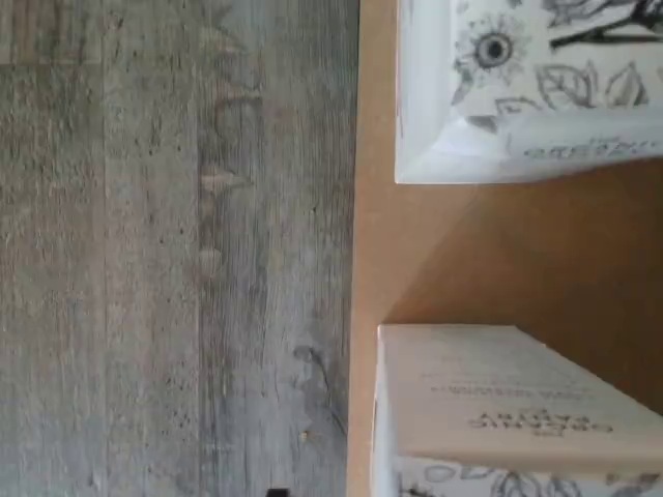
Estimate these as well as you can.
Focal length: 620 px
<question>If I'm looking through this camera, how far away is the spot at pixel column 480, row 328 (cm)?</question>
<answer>Depth: 28.5 centimeters.</answer>
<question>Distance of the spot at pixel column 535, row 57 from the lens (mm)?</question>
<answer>Approximately 113 millimeters.</answer>
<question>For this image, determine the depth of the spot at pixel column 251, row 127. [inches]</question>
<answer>About 14.5 inches.</answer>
